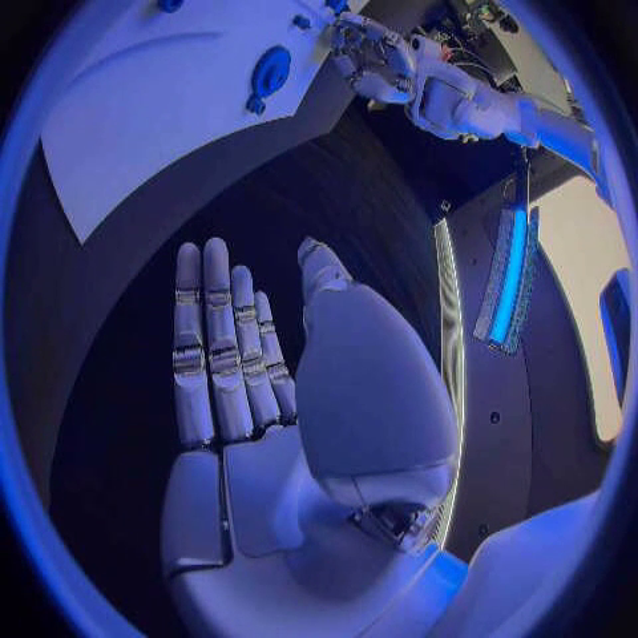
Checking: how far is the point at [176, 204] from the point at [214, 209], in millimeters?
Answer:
97 millimeters
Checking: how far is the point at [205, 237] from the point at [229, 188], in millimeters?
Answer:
108 millimeters
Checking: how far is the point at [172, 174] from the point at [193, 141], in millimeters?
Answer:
40 millimeters
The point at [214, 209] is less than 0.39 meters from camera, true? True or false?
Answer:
True
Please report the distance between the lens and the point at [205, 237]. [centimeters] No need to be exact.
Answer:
26 centimeters
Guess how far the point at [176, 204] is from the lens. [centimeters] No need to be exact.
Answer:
19 centimeters
